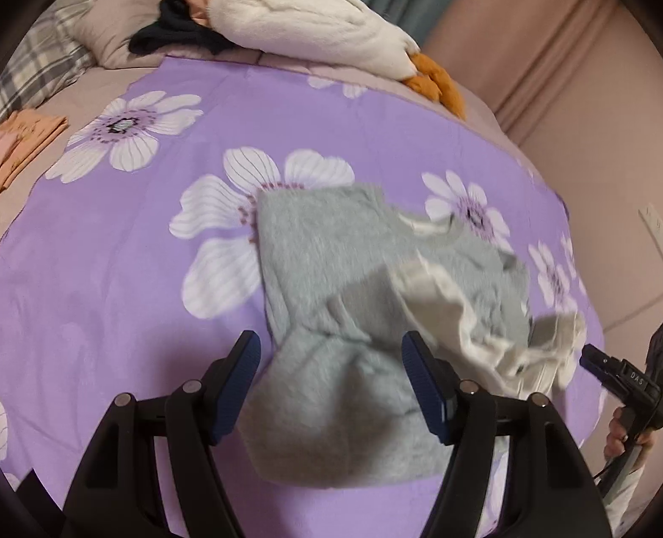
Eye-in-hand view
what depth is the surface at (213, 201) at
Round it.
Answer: approximately 22 cm
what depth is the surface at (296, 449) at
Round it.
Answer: approximately 12 cm
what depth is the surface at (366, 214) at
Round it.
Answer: approximately 28 cm
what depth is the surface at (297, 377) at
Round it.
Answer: approximately 15 cm
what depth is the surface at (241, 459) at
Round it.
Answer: approximately 13 cm
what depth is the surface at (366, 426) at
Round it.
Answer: approximately 13 cm
